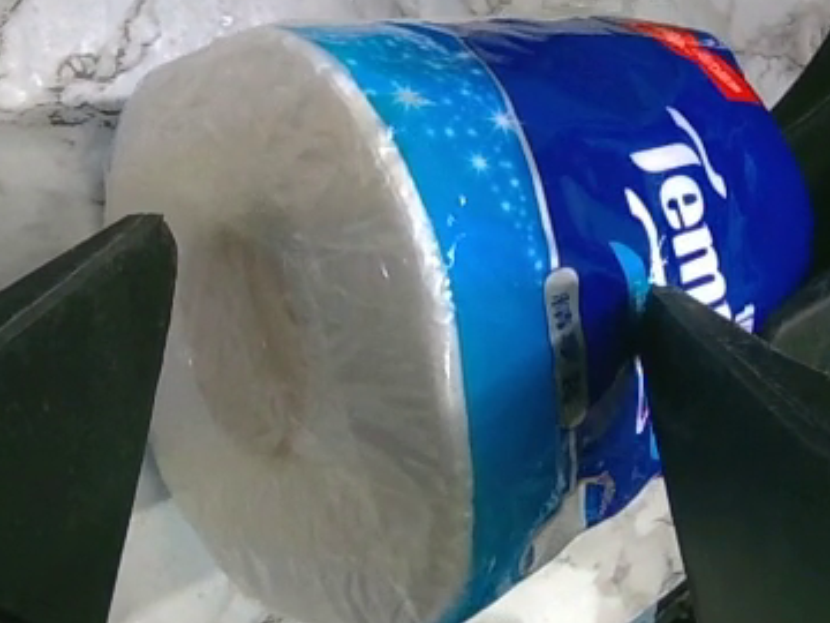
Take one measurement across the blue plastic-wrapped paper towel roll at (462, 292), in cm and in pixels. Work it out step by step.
Real span ≈ 9.3 cm
Opposite edges: (452, 25), (475, 611)
Span in pixels = √((475 - 452)² + (611 - 25)²) = 586 px
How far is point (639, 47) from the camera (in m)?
0.18
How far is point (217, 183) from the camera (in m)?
0.15
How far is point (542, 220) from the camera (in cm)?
13.3
